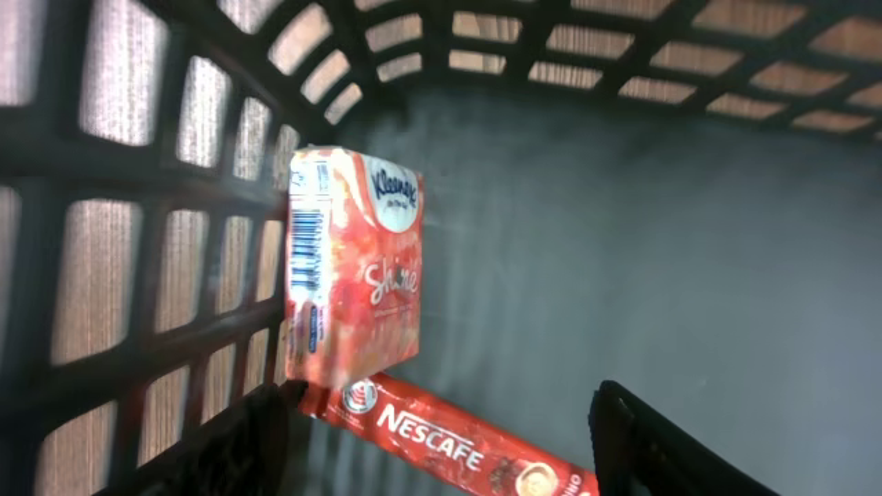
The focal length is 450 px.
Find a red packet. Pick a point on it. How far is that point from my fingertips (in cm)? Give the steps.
Where the fingertips would meet: pixel (438, 407), depth ≈ 9.5 cm
Red packet: pixel (353, 274), depth ≈ 13.9 cm
Forward = object depth - fingertip depth = 13.9 - 9.5 = 4.4 cm
Right of the fingertips ≈ -2.7 cm
Down from the fingertips ≈ -2.6 cm
Total distance = sqrt(forward^2 + right^2 + down^2) = sqrt(4.4^2 + (-2.7)^2 + (-2.6)^2) = 5.8 cm
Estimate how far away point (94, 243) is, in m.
0.072
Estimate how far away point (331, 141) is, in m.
0.174
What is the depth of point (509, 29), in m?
0.143
